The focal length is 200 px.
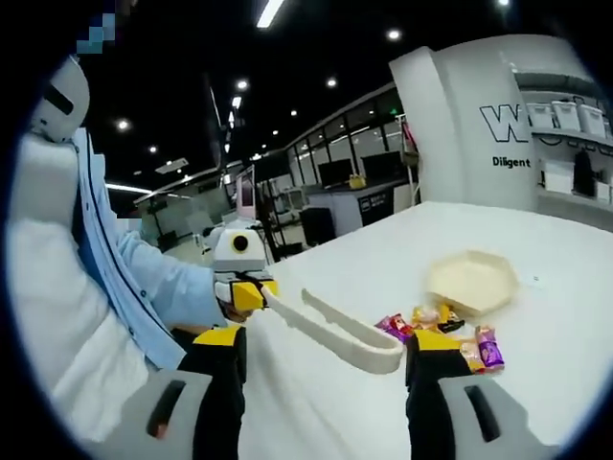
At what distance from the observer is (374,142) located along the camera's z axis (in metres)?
3.604

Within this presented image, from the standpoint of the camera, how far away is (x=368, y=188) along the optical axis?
2256 mm

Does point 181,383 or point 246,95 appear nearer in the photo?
point 181,383

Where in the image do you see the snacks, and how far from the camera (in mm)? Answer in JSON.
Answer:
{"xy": [450, 328], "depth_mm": 249}

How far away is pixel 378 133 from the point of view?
11.263ft

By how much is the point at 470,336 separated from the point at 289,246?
2.821 metres

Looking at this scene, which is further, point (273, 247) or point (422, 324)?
point (273, 247)

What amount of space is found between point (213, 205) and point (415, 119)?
4697 millimetres

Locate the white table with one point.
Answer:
(537,364)

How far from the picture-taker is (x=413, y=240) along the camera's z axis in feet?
2.055

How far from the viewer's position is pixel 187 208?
427.8 centimetres

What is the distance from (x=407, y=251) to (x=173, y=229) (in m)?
5.367

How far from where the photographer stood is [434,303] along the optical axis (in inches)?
12.92

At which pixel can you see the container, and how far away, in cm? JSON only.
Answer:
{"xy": [470, 281], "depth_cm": 33.4}

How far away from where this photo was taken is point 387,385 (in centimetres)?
20.7

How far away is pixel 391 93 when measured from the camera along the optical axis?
275.3cm

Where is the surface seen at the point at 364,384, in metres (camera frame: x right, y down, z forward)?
(0.063, 0.198, 0.220)

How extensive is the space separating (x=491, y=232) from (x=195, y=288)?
0.830m

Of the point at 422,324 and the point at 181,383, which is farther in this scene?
the point at 422,324

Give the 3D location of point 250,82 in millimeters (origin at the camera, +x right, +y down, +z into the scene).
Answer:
(-1069, -2460, 2339)
